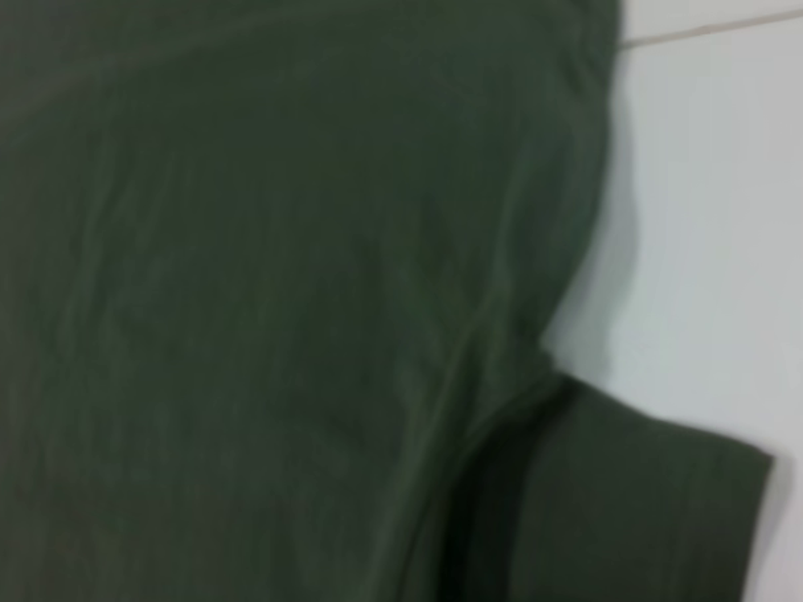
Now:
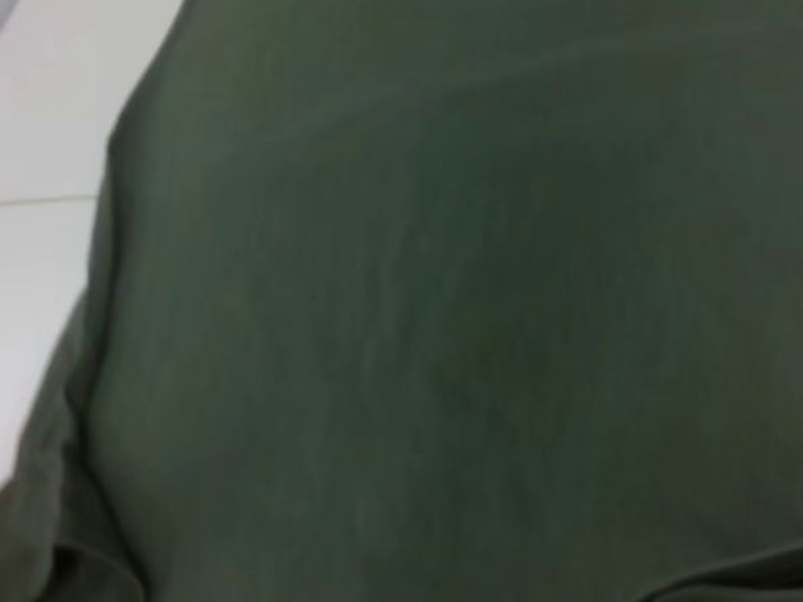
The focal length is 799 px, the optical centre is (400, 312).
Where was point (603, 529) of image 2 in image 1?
[250, 429]
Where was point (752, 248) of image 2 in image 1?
[380, 177]
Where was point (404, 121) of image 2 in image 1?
[112, 85]
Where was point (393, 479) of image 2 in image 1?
[81, 415]
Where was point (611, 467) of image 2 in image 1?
[261, 376]
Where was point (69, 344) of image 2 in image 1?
out of view
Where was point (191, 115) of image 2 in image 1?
out of view
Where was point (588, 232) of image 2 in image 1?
[258, 174]
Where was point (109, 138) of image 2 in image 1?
out of view
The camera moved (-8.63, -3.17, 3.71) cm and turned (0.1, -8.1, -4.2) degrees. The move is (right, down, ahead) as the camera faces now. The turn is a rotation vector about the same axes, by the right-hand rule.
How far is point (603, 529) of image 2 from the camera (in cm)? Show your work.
Same point in image 1: (250, 429)
Lens distortion: small
With the camera's turn undone = (250, 429) rotated by (-0.1, 8.1, 4.2) degrees = (357, 421)
Shift in x = 357 − 603 = -246 px
Pixels from centre = 357 − 400 = -43 px
Depth = (focal length × move right − pixels from centre × move ahead) / shift = (799 × (-8.63) − (-43) × 3.71) / (-246) = (-6895.37 − (-159.53)) / (-246) = -6735.84 / (-246) = 27.4 cm
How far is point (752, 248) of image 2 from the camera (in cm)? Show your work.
Same point in image 1: (380, 177)
Lens distortion: small
With the camera's turn undone = (380, 177) rotated by (-0.1, 8.1, 4.2) degrees = (503, 181)
Shift in x = 503 − 752 = -249 px
Pixels from centre = 503 − 400 = 103 px
Depth = (focal length × move right − pixels from centre × move ahead) / shift = (799 × (-8.63) − 103 × 3.71) / (-249) = (-6895.37 − 382.13) / (-249) = -7277.5 / (-249) = 29.2 cm
